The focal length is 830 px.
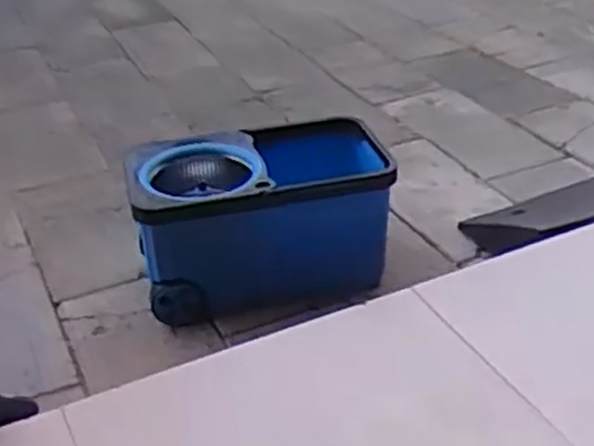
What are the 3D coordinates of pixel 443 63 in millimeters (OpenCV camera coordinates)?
(422, -460, 2418)

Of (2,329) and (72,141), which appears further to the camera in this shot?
(72,141)

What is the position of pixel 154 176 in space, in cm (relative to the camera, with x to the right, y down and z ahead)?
(-23.3, -7.5, 134.5)

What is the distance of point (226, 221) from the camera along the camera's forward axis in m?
1.333

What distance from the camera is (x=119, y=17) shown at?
2.088m

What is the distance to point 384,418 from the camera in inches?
45.51

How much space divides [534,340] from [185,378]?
0.714 m

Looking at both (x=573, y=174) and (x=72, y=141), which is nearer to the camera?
(x=72, y=141)

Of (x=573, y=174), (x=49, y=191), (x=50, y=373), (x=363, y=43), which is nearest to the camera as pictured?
(x=50, y=373)

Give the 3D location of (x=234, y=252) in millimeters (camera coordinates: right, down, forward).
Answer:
(-103, 48, 1367)

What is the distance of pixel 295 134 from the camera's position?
152.1 centimetres

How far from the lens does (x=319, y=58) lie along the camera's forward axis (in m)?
2.375

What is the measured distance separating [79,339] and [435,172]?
0.961 m

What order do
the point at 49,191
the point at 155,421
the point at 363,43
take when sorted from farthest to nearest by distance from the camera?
the point at 363,43
the point at 49,191
the point at 155,421

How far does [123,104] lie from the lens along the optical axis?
70.56 inches

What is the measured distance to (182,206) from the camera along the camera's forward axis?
4.246ft

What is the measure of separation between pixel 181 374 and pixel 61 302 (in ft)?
1.075

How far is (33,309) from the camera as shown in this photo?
4.410 feet

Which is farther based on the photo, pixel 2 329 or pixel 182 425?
pixel 2 329

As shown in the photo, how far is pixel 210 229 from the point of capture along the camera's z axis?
4.372ft

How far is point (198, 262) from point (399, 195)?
25.80 inches

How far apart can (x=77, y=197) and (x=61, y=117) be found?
8.13 inches

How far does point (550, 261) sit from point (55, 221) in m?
0.920
